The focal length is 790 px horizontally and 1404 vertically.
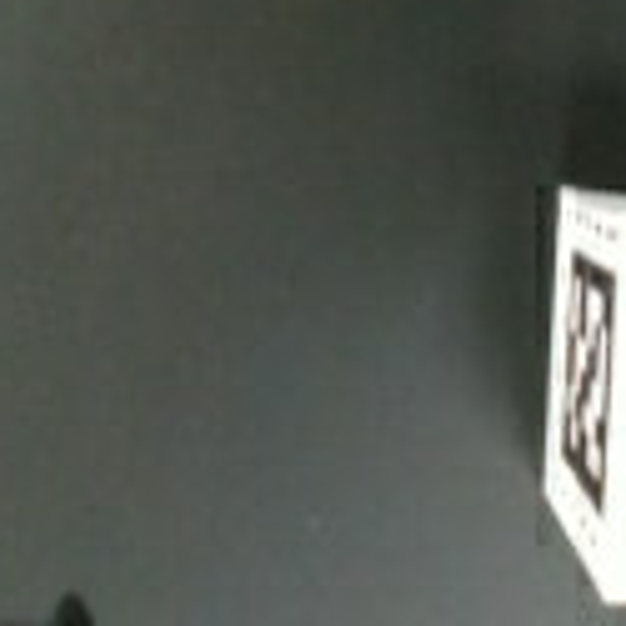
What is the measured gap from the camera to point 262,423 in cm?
13.7

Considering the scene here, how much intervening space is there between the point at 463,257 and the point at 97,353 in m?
0.062

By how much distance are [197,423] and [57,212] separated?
30 mm

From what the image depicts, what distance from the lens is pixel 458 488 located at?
0.451ft

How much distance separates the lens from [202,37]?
0.132 m

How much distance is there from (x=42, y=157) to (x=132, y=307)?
0.78 inches

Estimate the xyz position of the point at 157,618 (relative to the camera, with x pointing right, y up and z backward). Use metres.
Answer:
(-0.026, -0.029, -0.140)

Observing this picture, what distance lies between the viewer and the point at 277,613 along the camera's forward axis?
13.9 centimetres

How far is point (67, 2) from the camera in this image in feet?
0.432

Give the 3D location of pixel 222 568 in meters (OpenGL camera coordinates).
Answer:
(-0.015, -0.025, -0.139)

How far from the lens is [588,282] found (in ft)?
0.392

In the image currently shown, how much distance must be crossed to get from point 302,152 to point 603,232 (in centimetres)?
4.9

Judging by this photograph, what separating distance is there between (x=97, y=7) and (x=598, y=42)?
0.275 ft

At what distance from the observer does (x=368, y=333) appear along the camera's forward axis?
13.6 centimetres

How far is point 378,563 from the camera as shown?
0.139 m

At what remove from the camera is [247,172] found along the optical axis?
0.134m

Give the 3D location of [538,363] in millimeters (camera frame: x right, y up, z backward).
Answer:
(39, -5, -136)

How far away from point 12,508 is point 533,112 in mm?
95
